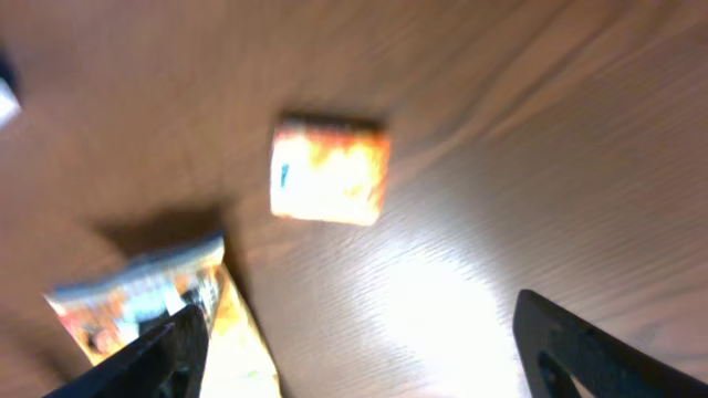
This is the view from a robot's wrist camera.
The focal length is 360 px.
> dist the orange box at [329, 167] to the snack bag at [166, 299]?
0.14 metres.
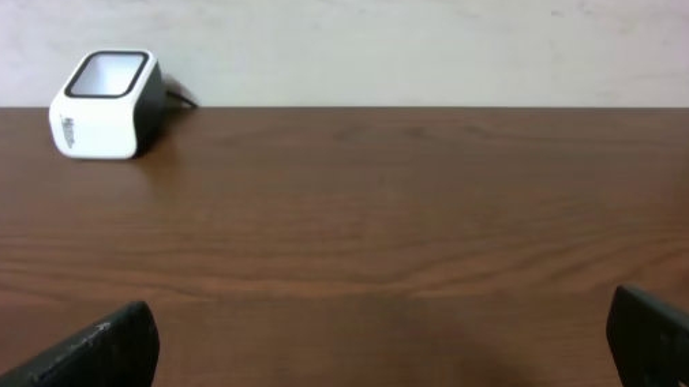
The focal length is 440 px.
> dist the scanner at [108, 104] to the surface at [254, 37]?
0.19 metres.
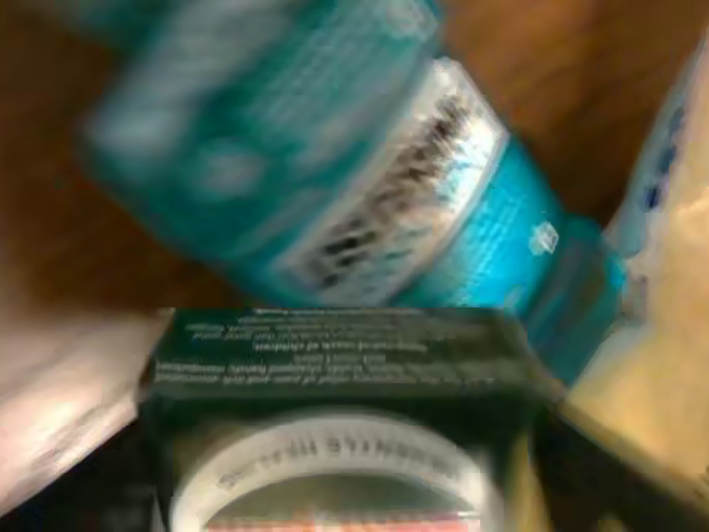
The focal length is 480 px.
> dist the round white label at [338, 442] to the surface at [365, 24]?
0.07 metres.
